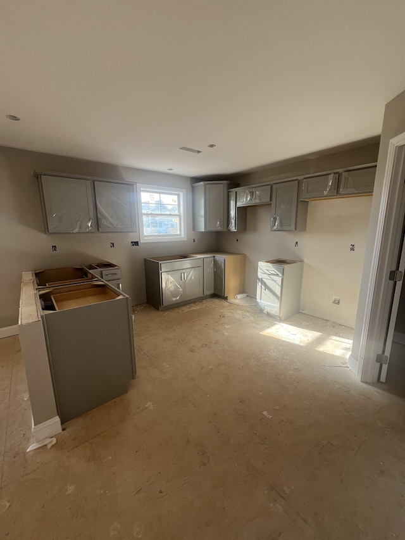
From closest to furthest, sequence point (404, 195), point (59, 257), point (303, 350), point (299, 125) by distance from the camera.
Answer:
point (404, 195), point (299, 125), point (303, 350), point (59, 257)

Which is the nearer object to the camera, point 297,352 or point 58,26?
point 58,26

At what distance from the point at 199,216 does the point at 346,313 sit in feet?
10.5

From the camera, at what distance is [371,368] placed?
2.15 meters

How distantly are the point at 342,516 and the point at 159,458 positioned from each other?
1085 mm

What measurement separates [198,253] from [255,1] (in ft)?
13.4

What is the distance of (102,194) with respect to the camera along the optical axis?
345 cm

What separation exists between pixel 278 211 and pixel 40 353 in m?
3.62

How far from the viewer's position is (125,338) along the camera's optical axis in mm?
1983

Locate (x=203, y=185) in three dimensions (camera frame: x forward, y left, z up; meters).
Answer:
(4.51, -0.02, 1.73)

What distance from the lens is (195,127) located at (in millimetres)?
2316

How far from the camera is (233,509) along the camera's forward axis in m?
1.20

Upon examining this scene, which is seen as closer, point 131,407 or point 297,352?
point 131,407

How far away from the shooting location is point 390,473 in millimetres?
1386

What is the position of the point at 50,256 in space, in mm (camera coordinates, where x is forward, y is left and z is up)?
(3367, 2324, 204)

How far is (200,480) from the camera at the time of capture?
4.42 ft

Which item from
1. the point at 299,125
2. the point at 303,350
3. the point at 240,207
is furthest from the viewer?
the point at 240,207

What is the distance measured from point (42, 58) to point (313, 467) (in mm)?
3116

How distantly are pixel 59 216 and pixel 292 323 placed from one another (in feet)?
12.7

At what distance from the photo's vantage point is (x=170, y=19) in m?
1.12

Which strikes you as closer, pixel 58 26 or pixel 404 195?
pixel 58 26

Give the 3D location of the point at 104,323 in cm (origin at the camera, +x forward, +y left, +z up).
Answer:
(184, 82, -45)

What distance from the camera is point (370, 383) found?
2.18 metres
